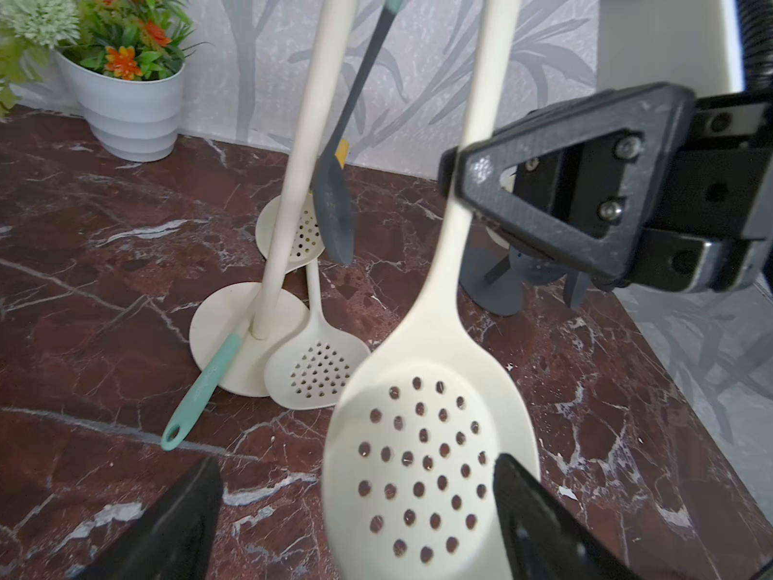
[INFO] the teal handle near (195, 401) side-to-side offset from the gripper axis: 14.5 cm left
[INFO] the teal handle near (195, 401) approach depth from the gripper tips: 15.3 cm
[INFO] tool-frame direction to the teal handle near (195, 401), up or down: down
